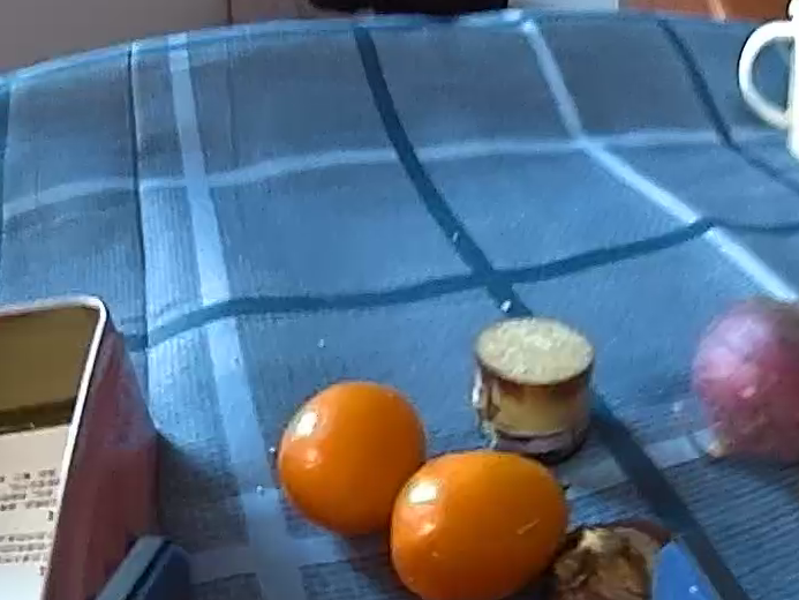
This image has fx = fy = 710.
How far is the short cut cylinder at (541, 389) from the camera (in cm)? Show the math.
Physical size ~ 3.1 cm
Edges: (474, 381), (588, 396)
Size in pixels = sqrt((588 - 474)**2 + (396 - 381)**2) = 115 px
Depth = focal length * physical size / size in pixels = 710 * 3.1 / 115 = 19.1 cm
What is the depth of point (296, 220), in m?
0.292
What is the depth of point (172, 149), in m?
0.322
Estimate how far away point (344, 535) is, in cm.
17.3
